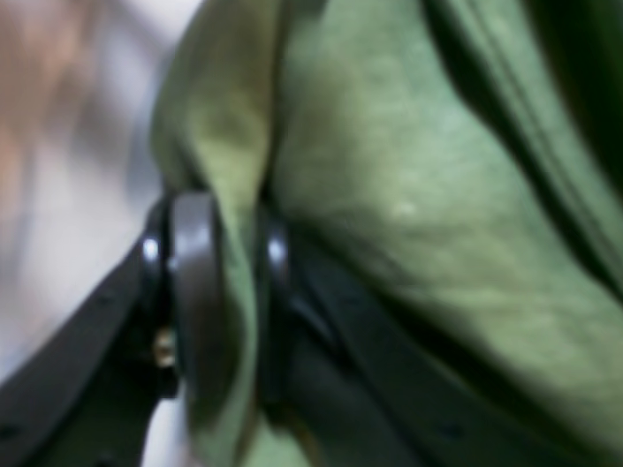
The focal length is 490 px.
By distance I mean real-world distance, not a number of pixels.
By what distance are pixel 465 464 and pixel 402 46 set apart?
0.090 m

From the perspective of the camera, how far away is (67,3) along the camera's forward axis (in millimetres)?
113

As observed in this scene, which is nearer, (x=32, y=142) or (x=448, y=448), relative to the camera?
(x=448, y=448)

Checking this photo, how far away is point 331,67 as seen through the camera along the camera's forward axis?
111 mm

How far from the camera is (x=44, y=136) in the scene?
0.114 meters

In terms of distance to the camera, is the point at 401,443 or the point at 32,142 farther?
the point at 32,142

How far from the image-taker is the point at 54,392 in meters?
0.057

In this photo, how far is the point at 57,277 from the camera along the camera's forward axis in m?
0.116

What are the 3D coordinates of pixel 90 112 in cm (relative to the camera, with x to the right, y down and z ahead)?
(-5.5, -3.0, 11.5)

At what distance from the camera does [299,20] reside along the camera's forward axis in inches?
4.41

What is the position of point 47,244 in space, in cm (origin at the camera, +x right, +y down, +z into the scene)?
(-6.8, 0.3, 11.6)

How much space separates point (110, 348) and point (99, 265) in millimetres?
55

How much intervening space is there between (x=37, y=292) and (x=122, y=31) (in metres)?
0.069

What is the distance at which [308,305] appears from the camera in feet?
0.277

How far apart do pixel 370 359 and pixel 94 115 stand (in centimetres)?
9.0

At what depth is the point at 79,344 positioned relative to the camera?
0.222 feet

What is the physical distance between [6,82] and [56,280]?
0.051m

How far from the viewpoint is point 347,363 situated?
7.2cm

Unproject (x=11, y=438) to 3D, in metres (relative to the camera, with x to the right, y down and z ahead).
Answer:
(-0.034, 0.023, 0.049)
